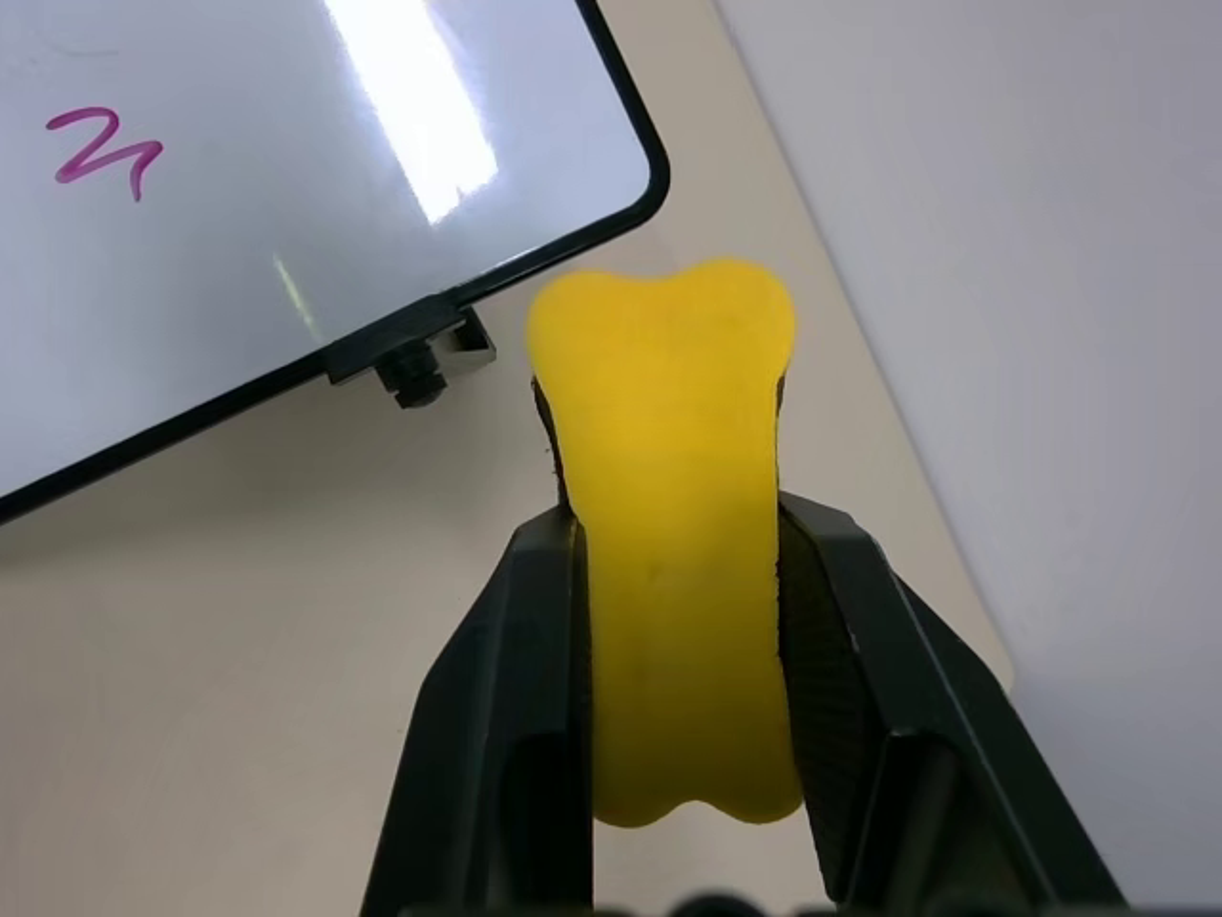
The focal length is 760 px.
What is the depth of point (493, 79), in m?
0.170
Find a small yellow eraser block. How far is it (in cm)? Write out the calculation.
Pixel: (659, 373)
Opposite edges: (659, 279), (674, 804)
Apparent size = √((674 - 659)² + (804 - 279)²) = 525 px
True size ≈ 6.1 cm
Distance from the camera = focal length · true size / apparent size = 760 · 6.1 / 525 = 8.8 cm
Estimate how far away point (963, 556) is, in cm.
44.0
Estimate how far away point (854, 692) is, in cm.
6.5
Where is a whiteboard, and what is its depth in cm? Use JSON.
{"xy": [239, 180], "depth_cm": 16.5}
